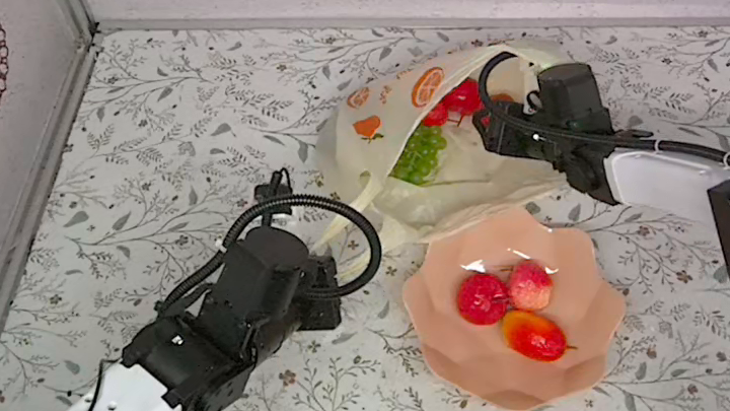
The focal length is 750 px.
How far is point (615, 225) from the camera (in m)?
1.010
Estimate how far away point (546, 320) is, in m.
0.888
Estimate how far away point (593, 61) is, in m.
1.193
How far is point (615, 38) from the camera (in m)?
1.227
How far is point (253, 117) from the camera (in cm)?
111.9
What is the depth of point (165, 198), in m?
1.032
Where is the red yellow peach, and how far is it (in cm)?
(532, 286), 88.5 cm
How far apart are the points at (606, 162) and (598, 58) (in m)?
0.482
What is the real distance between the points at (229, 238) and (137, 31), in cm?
72.2
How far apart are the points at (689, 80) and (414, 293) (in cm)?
57.4
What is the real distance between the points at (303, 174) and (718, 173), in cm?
59.9
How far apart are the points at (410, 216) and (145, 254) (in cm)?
34.6
